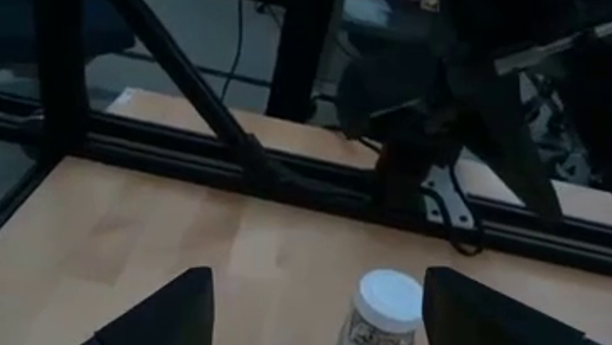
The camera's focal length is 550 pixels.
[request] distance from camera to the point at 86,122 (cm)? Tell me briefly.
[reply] Along the camera's viewing axis, the point at 86,122 is 59.2 centimeters out.
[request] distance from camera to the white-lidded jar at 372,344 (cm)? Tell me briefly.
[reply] Along the camera's viewing axis, the white-lidded jar at 372,344 is 34.6 centimeters out.
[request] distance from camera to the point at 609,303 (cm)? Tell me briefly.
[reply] Along the camera's viewing axis, the point at 609,303 is 56.1 centimeters out.
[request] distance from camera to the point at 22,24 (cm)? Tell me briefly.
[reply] Along the camera's viewing axis, the point at 22,24 is 161.0 centimeters out.
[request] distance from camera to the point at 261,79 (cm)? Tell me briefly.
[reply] Along the camera's viewing axis, the point at 261,79 is 261.4 centimeters out.
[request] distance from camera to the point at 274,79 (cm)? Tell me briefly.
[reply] Along the camera's viewing axis, the point at 274,79 is 99.3 centimeters out.
